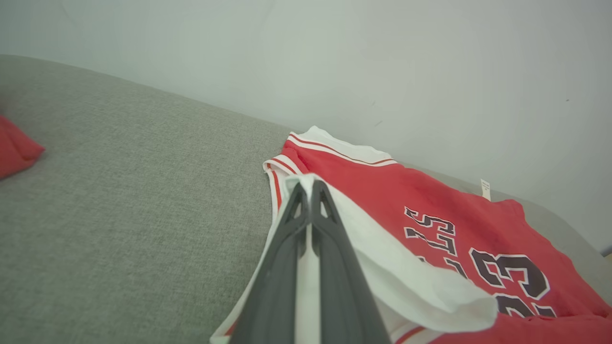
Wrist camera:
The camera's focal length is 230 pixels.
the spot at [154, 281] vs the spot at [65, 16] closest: The spot at [154, 281]
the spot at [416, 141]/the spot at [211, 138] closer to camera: The spot at [211, 138]
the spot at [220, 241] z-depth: 15cm
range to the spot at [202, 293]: 13cm
